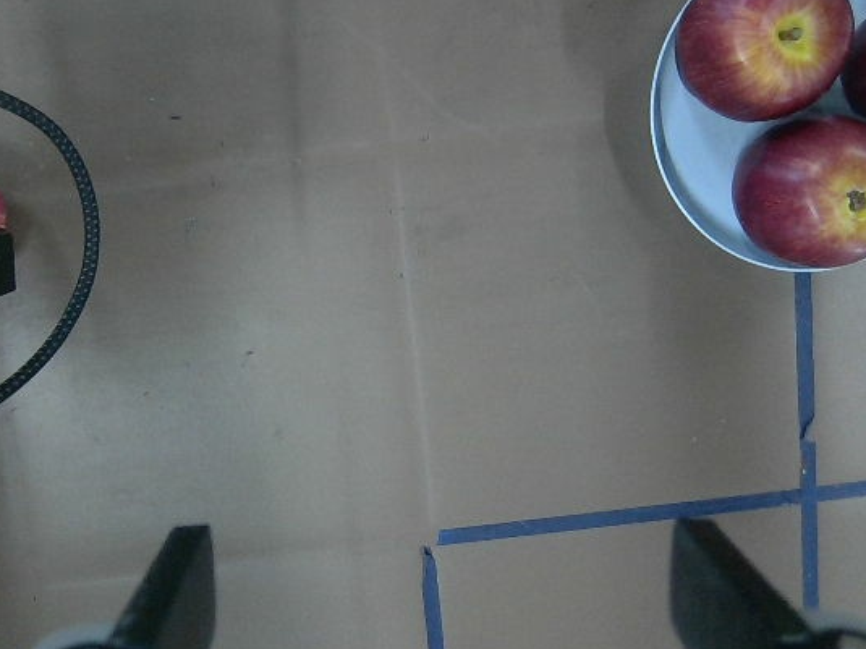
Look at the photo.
- On screen, must the apple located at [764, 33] move down or up to reach the plate located at [696, 143]?
(A) up (B) down
- B
- Say the robot moves its gripper 200 mm forward in the direction it's pointing. Would the fingertips end up short of where they'd be level with the plate located at [696, 143]?
(A) Yes (B) No
- A
- In the photo, does the plate located at [696, 143] need to be moved right or left to come in line with the stationary gripper?
(A) right (B) left
- B
- Would the apple need to be nudged right or left to be horizontally centred in the image?
(A) right (B) left
- B
- i'm wondering: would 400 mm forward take the fingertips past the apple?
(A) Yes (B) No
- A
